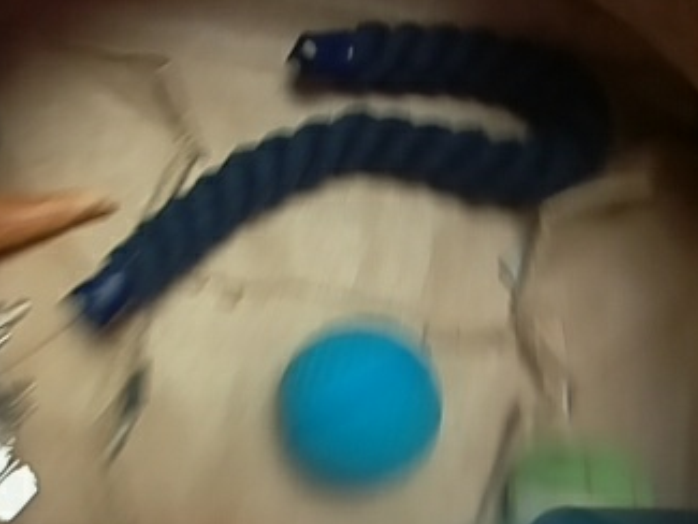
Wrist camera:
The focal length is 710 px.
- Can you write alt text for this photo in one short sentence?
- A blurry view of a blue ball and a dark twisted rope on a creased tan surface.
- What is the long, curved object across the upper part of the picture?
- It is a thick, dark, twisted rope bent back on itself.
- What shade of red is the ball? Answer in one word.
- Blue
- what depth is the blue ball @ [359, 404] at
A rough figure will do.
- It's about 17cm away.
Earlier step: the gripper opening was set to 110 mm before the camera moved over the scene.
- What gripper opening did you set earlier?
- I set the gripper opening to 110 mm.
